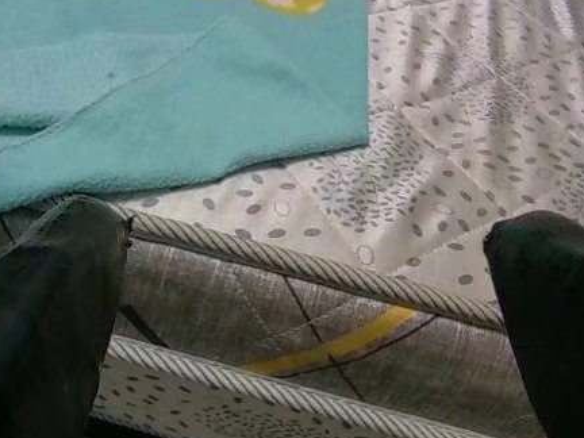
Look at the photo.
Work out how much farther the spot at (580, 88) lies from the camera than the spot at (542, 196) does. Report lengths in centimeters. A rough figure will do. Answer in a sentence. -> The spot at (580, 88) is more remote from the camera than the spot at (542, 196) by 8 centimeters.
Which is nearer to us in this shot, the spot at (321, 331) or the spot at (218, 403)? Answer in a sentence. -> Between the spot at (321, 331) and the spot at (218, 403), the one closer to the camera is the spot at (321, 331).
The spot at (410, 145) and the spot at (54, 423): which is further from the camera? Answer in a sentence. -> Comparing the spot at (410, 145) with the spot at (54, 423), the object at greater depth is the spot at (410, 145).
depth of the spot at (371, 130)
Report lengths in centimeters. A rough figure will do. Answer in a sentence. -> The range from the camera to the spot at (371, 130) is 34 centimeters.
